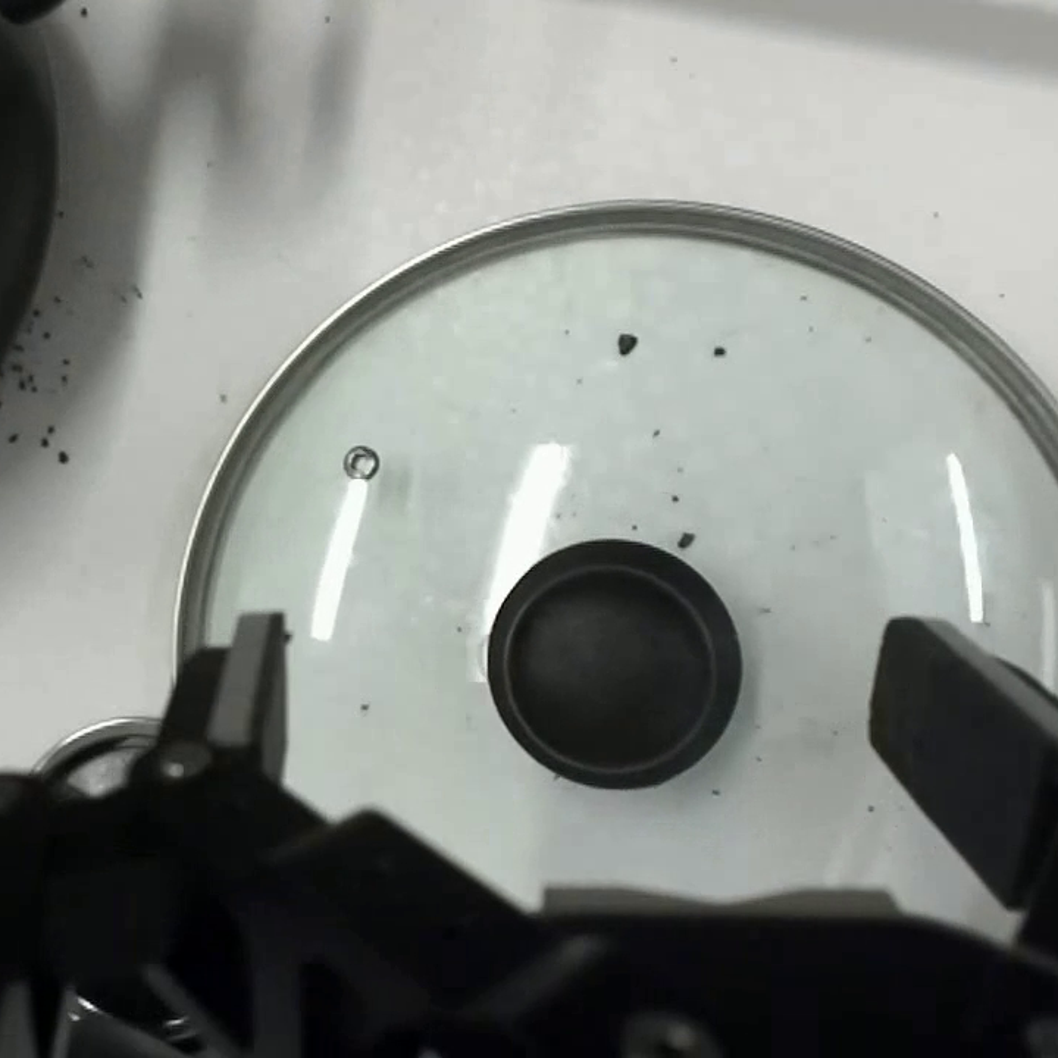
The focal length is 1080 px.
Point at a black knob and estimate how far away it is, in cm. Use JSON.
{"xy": [616, 666], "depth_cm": 24.0}
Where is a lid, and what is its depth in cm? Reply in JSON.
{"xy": [648, 450], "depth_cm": 29.4}
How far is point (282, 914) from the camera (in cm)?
9.3
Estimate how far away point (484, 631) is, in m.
0.302
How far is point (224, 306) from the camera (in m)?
0.332
